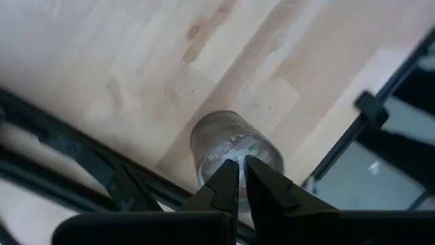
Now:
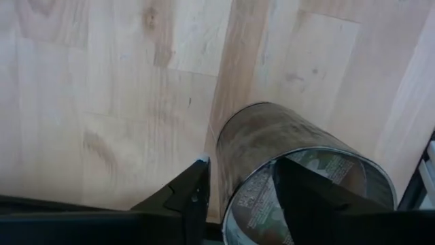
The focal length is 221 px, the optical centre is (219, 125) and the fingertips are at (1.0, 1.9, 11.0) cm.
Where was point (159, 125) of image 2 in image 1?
[165, 96]
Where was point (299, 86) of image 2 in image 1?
[258, 112]
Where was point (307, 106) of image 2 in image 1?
[258, 125]
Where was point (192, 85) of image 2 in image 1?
[198, 82]
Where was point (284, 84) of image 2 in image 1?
[250, 107]
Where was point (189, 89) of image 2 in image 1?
[195, 83]
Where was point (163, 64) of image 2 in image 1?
[188, 61]
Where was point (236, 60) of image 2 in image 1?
[230, 81]
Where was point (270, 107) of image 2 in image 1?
[237, 116]
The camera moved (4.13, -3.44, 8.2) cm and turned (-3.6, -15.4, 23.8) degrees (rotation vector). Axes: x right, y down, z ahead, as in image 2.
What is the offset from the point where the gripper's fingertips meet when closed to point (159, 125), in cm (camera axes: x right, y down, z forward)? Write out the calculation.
Same point in image 1: (165, 96)
Lens distortion: small
Corrected for the turn = (165, 96) rotated by (3.6, 15.4, -23.8) degrees = (214, 95)
Disparity in x = 214 - 159 = 55 px
Pixels from centre = 214 - 219 = -5 px
Depth = (focal length · move right - pixels from centre · move ahead) / disparity = (221 · 4.13 - (-5) · 8.2) / 55 = (912.73 - (-41)) / 55 = 953.73 / 55 = 17.3 cm
Right of the camera = (x - centre x) · depth / focal length = (159 - 219) · 17.3 / 221 = -4.7 cm
Down from the camera = (y - centre y) · depth / focal length = (125 - 125) · 17.3 / 221 = 0.0 cm
From the fingertips = (right, down, depth) - fingertips = (-4.7, 0.0, 17.3) - (1.0, 1.9, 11.0) = (-5.7, -1.9, 6.3) cm
Would closing now pinch that exact spot? no
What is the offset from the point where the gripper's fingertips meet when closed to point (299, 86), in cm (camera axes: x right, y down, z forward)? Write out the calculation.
Same point in image 1: (258, 112)
Lens distortion: small
Corrected for the turn = (258, 112) rotated by (3.6, 15.4, -23.8) degrees = (310, 68)
Disparity in y = 68 - 86 = -18 px
Pixels from centre = 68 - 125 = -57 px
Depth = (focal length · move down - pixels from centre · move ahead) / disparity = (221 · (-3.44) - (-57) · 8.2) / (-18) = (-760.24 - (-467.4)) / (-18) = -292.84 / (-18) = 16.3 cm
Right of the camera = (x - centre x) · depth / focal length = (299 - 219) · 16.3 / 221 = 5.9 cm
Down from the camera = (y - centre y) · depth / focal length = (86 - 125) · 16.3 / 221 = -2.9 cm
From the fingertips = (right, down, depth) - fingertips = (5.9, -2.9, 16.3) - (1.0, 1.9, 11.0) = (4.9, -4.8, 5.3) cm
Would closing now pinch that exact spot? no
